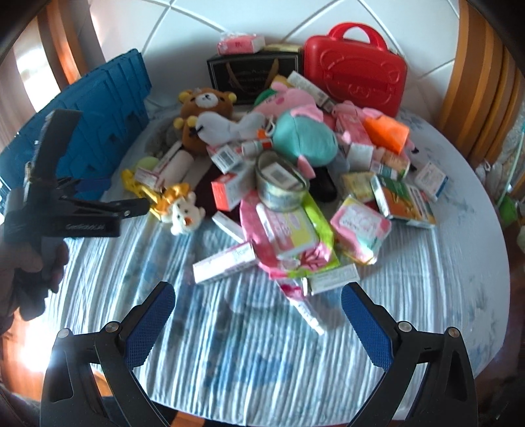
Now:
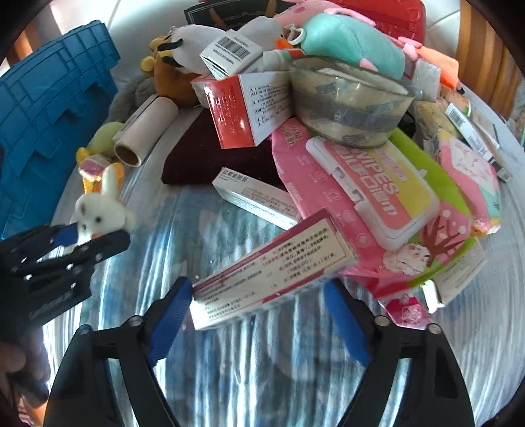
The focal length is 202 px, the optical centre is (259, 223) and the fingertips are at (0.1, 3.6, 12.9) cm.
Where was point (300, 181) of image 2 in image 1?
[248, 225]
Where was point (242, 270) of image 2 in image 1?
[219, 258]
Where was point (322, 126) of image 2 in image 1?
[263, 200]
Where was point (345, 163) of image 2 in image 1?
[270, 218]
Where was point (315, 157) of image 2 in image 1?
[258, 214]
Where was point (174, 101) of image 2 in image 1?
[192, 155]
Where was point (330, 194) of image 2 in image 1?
[259, 232]
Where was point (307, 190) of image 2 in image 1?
[250, 229]
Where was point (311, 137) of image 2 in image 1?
[259, 203]
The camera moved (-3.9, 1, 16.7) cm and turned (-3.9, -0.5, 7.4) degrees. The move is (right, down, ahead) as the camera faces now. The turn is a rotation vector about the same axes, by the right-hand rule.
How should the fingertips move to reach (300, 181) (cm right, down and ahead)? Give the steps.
Match in image 1: (248, 225)
Lens distortion: small
Corrected for the turn = (248, 225) rotated by (3.9, 0.5, -7.4) degrees = (249, 213)
Disparity in x = 249 - 300 = -51 px
Pixels from centre = 249 - 259 = -10 px
Depth = (focal length * move right - pixels from centre * move ahead) / disparity = (202 * (-3.9) - (-10) * 16.7) / (-51) = (-787.8 - (-167)) / (-51) = -620.8 / (-51) = 12.2 cm
Right of the camera = (x - centre x) * depth / focal length = (300 - 259) * 12.2 / 202 = 2.5 cm
Down from the camera = (y - centre y) * depth / focal length = (181 - 223) * 12.2 / 202 = -2.5 cm
From the fingertips = (right, down, depth) - fingertips = (2.5, -2.5, 12.2) - (0.1, 3.6, 12.9) = (2.4, -6.1, -0.7) cm
Between the fingers? no
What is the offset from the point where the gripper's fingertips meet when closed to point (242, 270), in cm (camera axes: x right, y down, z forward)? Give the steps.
Match in image 1: (219, 258)
Lens distortion: small
Corrected for the turn = (219, 258) rotated by (3.9, 0.5, -7.4) degrees = (225, 249)
Disparity in y = 249 - 270 = -21 px
Pixels from centre = 249 - 223 = 26 px
Depth = (focal length * move down - pixels from centre * move ahead) / disparity = (202 * 1 - 26 * 16.7) / (-21) = (202 - 434.2) / (-21) = -232.2 / (-21) = 11.1 cm
Right of the camera = (x - centre x) * depth / focal length = (242 - 259) * 11.1 / 202 = -0.9 cm
Down from the camera = (y - centre y) * depth / focal length = (270 - 223) * 11.1 / 202 = 2.6 cm
From the fingertips = (right, down, depth) - fingertips = (-0.9, 2.6, 11.1) - (0.1, 3.6, 12.9) = (-1.0, -1.0, -1.8) cm
Between the fingers? maybe
